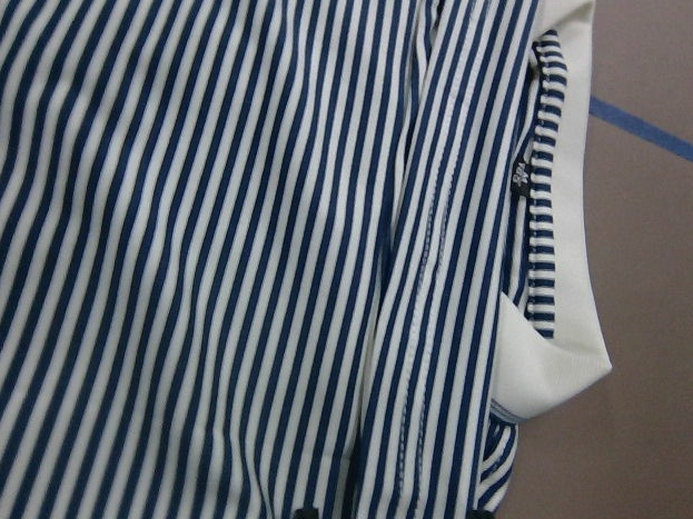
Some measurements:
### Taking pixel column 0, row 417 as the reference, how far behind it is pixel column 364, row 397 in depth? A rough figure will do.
about 3 cm

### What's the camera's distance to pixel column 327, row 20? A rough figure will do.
about 20 cm

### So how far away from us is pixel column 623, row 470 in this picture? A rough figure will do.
about 20 cm

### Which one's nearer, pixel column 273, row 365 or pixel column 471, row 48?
pixel column 273, row 365

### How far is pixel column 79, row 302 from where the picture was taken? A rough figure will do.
about 15 cm

